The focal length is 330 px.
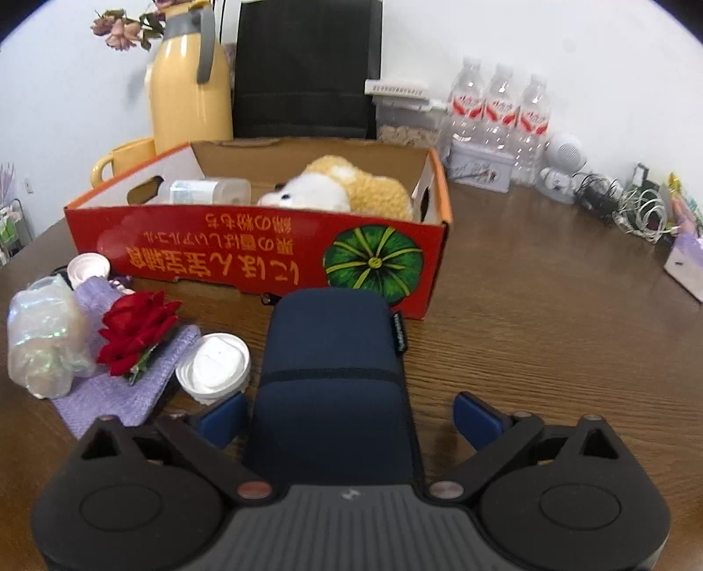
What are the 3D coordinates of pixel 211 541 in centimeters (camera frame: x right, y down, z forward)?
(-2.3, 3.6, 4.0)

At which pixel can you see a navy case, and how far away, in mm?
[334, 378], 142 mm

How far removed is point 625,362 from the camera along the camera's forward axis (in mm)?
191

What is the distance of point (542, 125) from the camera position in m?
0.432

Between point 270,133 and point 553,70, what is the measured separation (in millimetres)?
555

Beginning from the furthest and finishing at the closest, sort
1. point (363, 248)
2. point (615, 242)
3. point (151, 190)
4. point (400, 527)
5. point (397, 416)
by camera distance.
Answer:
point (615, 242) > point (151, 190) > point (363, 248) > point (397, 416) > point (400, 527)

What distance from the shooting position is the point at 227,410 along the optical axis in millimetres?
118

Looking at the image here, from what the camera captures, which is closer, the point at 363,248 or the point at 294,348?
the point at 294,348

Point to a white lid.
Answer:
(214, 367)

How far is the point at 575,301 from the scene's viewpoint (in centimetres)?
24.8

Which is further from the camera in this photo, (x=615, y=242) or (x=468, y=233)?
(x=615, y=242)

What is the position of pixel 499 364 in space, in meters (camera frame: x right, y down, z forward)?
(0.092, 0.030, 0.189)

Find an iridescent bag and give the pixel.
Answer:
(44, 334)

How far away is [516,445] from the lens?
0.231ft

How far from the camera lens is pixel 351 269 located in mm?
196

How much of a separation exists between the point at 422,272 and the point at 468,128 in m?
0.457

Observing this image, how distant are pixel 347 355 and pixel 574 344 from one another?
17.9 centimetres

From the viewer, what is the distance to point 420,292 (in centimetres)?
19.8

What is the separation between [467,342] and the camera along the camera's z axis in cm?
20.3

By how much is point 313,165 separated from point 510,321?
0.656 feet
